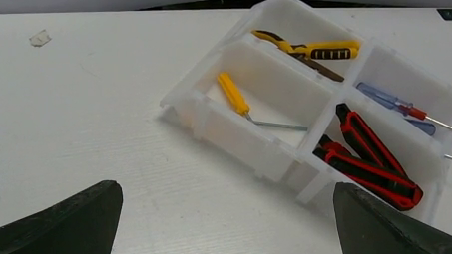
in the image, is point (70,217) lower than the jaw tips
yes
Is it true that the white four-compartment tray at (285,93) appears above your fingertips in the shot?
yes
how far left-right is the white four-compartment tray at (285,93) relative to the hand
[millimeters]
62 millimeters right
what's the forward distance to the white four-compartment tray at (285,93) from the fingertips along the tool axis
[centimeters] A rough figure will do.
~29 centimeters
